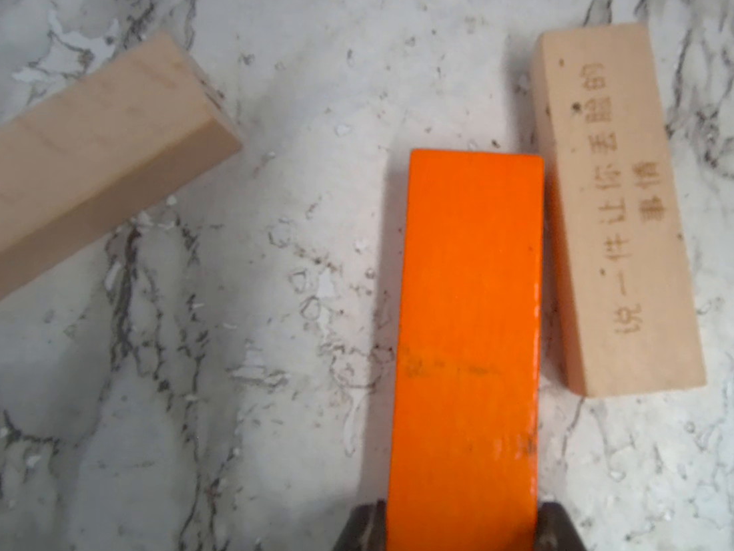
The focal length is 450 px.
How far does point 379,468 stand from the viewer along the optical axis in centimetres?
10.4

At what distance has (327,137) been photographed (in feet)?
0.381

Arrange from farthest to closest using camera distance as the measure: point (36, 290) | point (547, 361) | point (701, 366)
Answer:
1. point (36, 290)
2. point (547, 361)
3. point (701, 366)

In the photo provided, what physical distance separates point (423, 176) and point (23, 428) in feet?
0.352

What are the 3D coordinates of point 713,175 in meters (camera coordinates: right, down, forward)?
(0.086, -0.023, 0.097)

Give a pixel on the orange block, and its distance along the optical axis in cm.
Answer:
(466,345), 8.6 cm

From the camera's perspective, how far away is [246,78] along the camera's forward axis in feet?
0.401

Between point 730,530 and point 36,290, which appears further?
point 36,290

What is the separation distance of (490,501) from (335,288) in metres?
0.055

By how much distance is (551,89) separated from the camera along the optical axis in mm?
91

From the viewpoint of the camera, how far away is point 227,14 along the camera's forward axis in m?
0.126

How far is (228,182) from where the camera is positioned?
0.119 metres

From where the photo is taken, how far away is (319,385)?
109 mm

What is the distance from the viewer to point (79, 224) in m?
0.114

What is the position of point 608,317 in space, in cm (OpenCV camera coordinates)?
(4.9, 0.8, 8.3)

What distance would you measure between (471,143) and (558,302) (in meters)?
0.042

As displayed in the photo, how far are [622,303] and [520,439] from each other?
0.106ft

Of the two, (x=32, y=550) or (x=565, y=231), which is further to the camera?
(x=32, y=550)
